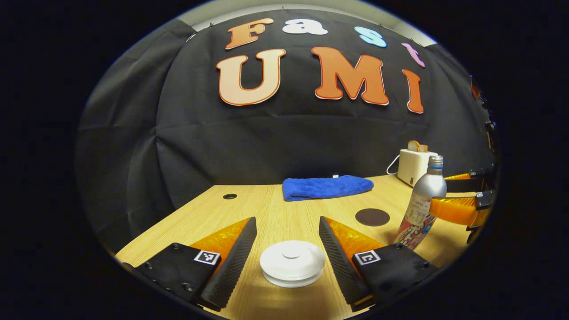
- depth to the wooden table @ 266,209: 40.7 cm.
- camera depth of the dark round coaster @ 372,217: 28.8 cm.
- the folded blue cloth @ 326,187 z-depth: 49.8 cm.
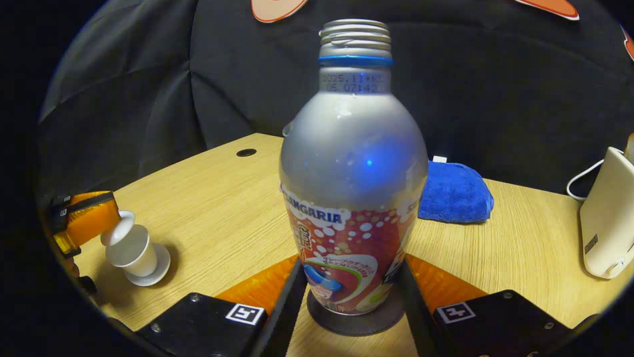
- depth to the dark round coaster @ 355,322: 15.0 cm.
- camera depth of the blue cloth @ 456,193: 28.4 cm.
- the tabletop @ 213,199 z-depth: 40.3 cm.
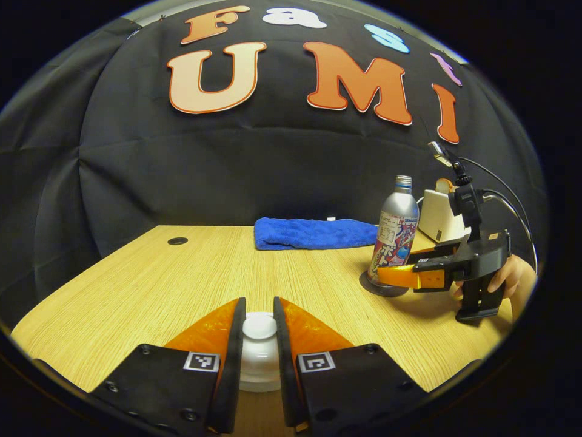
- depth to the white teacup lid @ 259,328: 10.0 cm.
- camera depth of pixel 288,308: 12.7 cm.
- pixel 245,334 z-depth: 9.3 cm.
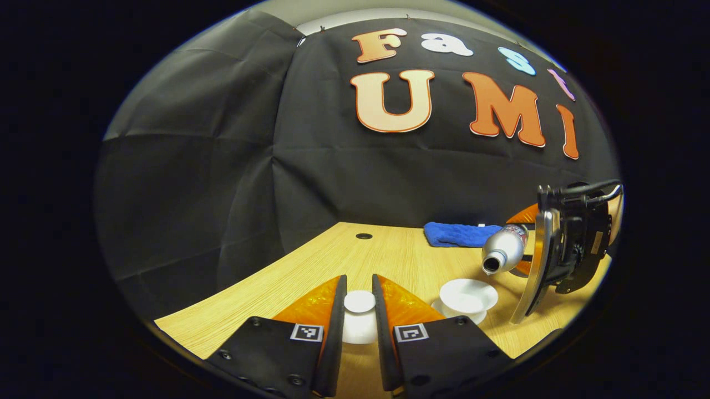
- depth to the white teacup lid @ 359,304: 9.8 cm.
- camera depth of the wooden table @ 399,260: 41.2 cm.
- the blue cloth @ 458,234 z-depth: 49.6 cm.
